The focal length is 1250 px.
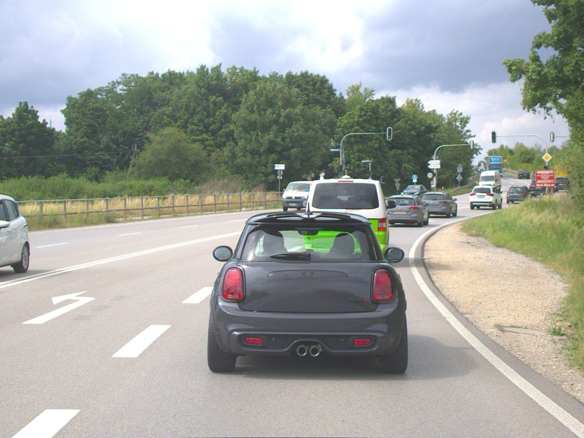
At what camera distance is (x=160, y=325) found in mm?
14877

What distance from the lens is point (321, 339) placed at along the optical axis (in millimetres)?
10037

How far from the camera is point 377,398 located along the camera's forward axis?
975cm

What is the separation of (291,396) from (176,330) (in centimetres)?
487

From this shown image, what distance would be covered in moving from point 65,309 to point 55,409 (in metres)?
7.97

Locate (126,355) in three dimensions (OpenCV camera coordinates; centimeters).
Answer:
(-161, 132, 1217)

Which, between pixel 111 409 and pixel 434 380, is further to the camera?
pixel 434 380

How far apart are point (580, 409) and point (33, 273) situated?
16537 mm

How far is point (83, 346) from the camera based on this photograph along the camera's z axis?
505 inches

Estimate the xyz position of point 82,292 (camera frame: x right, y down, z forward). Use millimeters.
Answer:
(-3218, 1126, 19190)

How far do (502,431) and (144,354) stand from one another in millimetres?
4812

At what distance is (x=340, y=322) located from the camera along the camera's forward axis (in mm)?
10184

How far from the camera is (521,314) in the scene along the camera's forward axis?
17.7 m

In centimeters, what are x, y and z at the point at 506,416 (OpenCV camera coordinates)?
(154, 141, 902)

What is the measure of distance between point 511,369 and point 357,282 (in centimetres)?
219

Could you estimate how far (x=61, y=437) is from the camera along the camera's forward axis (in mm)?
8034

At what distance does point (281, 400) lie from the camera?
9.56 metres

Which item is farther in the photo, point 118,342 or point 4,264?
point 4,264

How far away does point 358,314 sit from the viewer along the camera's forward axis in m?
10.1

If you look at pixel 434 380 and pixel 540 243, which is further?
pixel 540 243

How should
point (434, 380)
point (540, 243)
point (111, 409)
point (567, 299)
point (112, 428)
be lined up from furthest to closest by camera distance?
point (540, 243) → point (567, 299) → point (434, 380) → point (111, 409) → point (112, 428)

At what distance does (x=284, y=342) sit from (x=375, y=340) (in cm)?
74

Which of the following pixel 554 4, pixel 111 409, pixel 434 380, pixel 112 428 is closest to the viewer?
pixel 112 428
